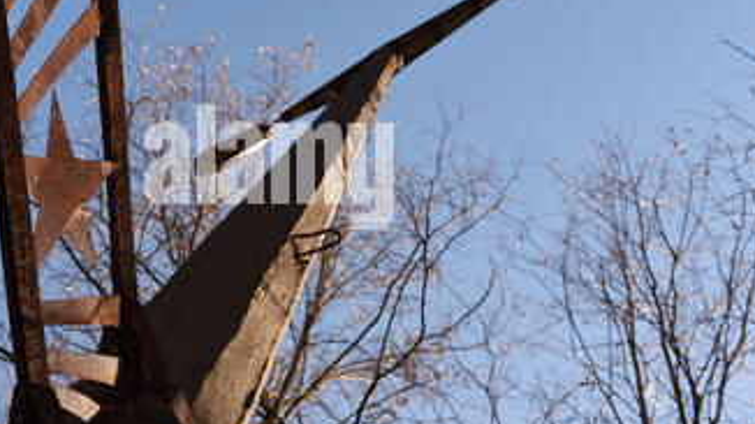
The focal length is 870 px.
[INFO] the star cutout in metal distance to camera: 8.8 ft.
